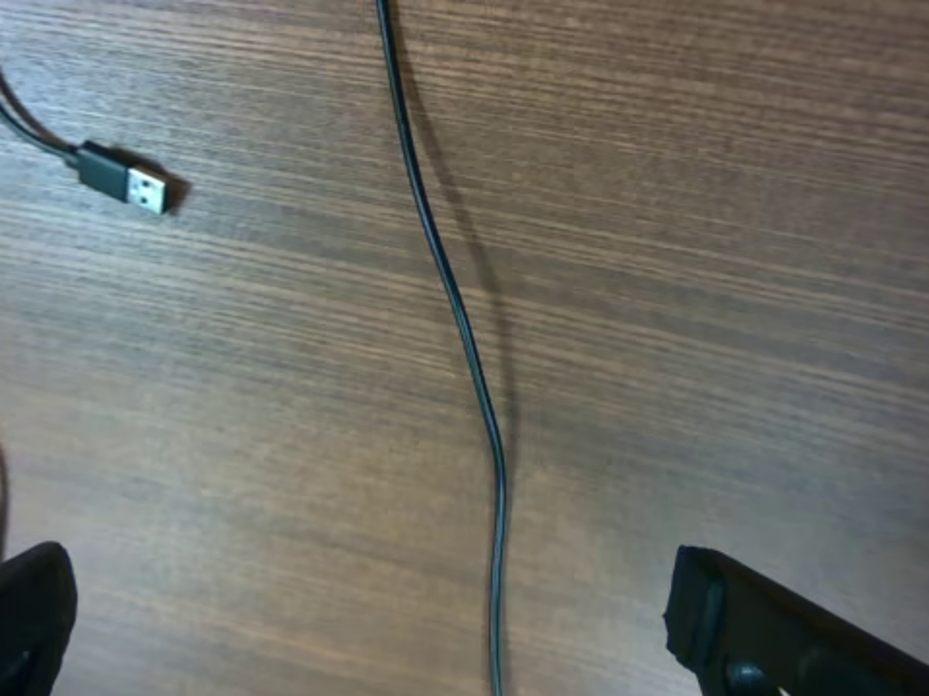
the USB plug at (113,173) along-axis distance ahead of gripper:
130 millimetres.
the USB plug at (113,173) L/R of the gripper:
Left.
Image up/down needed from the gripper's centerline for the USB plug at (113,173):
Up.
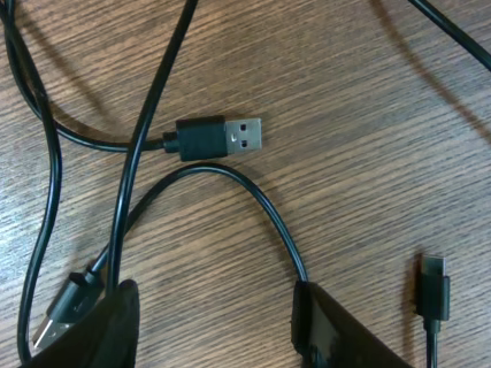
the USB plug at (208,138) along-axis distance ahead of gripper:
50 millimetres.
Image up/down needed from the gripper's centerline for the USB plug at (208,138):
Up.
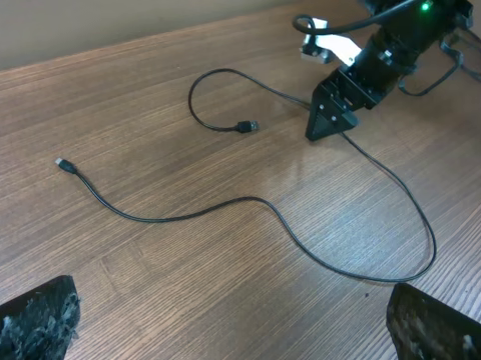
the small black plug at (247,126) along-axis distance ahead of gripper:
372 millimetres.
